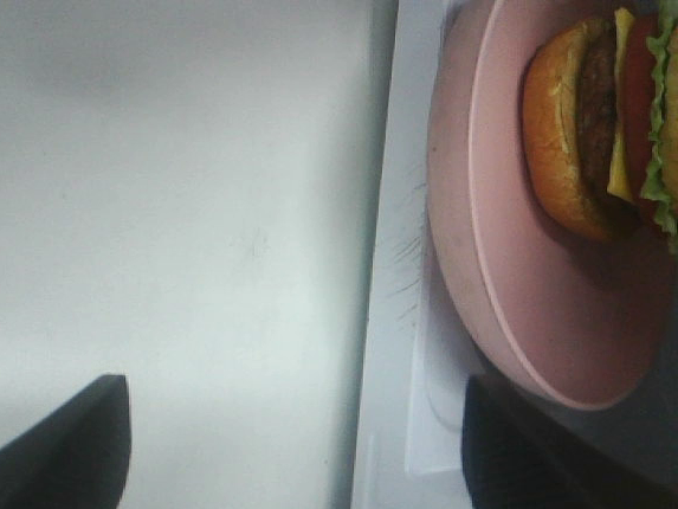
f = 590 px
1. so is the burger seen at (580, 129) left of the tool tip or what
no
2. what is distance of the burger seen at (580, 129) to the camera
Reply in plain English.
Depth: 0.269 m.
